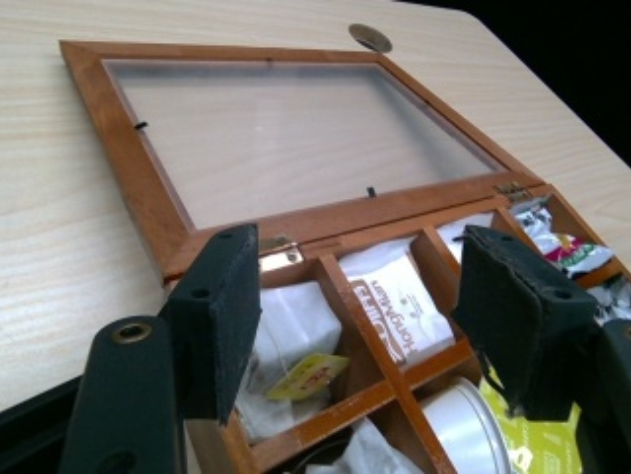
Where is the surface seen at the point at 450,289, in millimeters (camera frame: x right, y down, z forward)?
(65, 25, 205)

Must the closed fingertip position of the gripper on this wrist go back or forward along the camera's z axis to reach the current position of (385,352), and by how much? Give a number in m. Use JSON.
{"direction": "forward", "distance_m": 0.052}

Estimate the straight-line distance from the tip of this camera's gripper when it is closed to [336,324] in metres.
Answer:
0.06

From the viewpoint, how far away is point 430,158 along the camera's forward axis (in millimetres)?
343

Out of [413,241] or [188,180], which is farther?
[188,180]

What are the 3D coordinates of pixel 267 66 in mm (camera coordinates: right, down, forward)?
(-36, -129, 325)

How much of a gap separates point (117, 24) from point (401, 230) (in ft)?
0.84

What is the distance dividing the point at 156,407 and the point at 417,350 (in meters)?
0.16

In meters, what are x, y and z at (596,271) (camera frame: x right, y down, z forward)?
(0.166, 0.020, 0.248)

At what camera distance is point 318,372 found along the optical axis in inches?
6.61

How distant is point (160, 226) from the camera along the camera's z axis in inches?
6.78

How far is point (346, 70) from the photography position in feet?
1.19

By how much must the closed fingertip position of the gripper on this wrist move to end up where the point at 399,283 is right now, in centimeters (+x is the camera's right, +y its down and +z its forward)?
(2.9, 1.5, 9.6)

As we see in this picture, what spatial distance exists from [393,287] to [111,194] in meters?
0.15

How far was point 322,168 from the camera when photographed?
29.2cm

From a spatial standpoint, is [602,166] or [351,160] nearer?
[351,160]

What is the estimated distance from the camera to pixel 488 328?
0.292 ft

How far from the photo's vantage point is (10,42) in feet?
0.86

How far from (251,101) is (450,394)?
0.23 meters

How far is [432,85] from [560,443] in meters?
0.34

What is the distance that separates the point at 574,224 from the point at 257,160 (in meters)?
0.21

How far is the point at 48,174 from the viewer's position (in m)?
0.22

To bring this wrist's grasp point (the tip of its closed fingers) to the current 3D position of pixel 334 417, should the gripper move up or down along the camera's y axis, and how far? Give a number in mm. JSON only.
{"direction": "down", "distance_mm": 53}

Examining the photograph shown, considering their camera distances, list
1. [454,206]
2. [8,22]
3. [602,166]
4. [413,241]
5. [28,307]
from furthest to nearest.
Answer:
[602,166] → [8,22] → [454,206] → [413,241] → [28,307]

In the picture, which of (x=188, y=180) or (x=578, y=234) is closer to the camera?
(x=188, y=180)

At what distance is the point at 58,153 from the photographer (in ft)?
0.75

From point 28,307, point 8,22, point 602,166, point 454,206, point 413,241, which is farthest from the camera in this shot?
point 602,166
